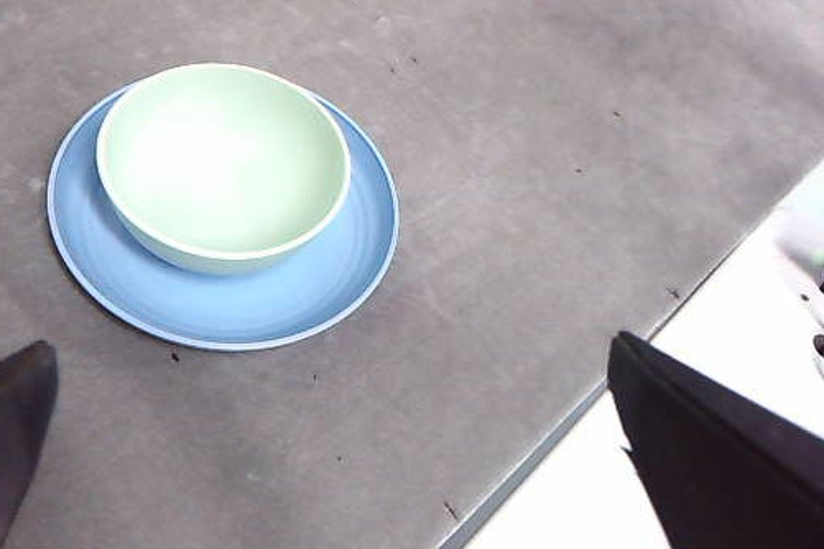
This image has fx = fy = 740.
The sideways correction needed to align the end effector with the blue plate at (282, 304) is 31 mm to the left.
To reach the bowl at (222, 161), the hand has to go left.
Along the gripper's pointing direction, the bowl lies ahead of the fingertips by 329 mm.
